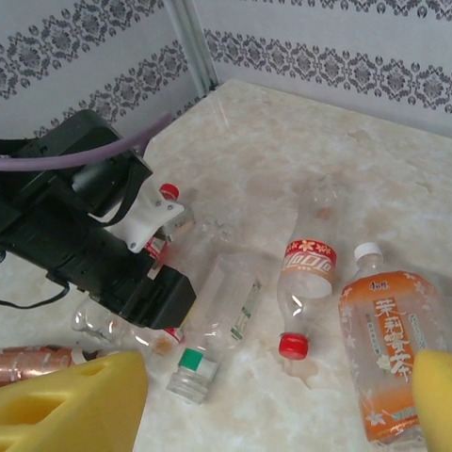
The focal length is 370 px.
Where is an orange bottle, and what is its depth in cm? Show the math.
Location: (387, 352)
Endpoints: (347, 355), (449, 331)
Span in the image = √((449 - 347)² + (355 - 331)²) = 105 px
Actual span ≈ 9.1 cm
Distance from the camera = focal length · actual span / span in the image = 370 · 9.1 / 105 = 32.1 cm
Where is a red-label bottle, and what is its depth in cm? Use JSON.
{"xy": [304, 273], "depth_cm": 41.4}
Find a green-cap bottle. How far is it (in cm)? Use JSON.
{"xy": [222, 320], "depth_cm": 40.6}
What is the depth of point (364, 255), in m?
0.42
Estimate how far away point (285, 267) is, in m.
0.42
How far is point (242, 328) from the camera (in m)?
0.43
